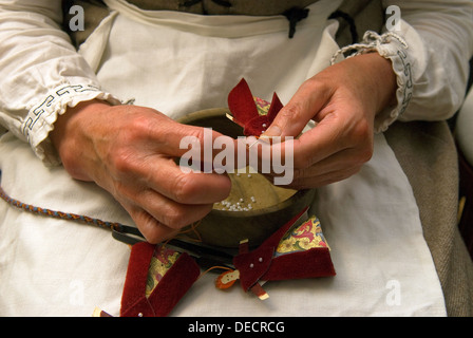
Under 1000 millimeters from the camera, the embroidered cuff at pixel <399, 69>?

yes

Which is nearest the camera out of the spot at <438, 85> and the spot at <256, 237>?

The spot at <256, 237>, by the look of it.

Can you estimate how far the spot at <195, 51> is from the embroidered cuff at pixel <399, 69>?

The distance is about 162 millimeters.

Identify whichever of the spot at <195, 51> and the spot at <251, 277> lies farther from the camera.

The farther one is the spot at <195, 51>.

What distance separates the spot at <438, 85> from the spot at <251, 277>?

Roughly 229 millimeters.

